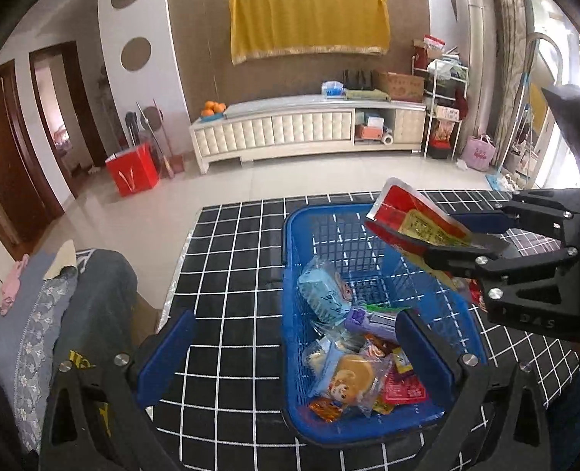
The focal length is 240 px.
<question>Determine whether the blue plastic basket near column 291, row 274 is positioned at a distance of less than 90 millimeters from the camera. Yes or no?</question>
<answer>no</answer>
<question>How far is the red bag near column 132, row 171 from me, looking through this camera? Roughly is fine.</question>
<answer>148 centimeters</answer>
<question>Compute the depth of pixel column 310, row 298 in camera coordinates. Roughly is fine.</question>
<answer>28 centimeters</answer>
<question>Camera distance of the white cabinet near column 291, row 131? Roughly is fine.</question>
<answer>151 centimeters</answer>
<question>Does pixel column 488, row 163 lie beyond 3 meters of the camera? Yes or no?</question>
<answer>no</answer>
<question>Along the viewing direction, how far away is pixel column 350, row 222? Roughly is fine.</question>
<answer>32 centimeters</answer>
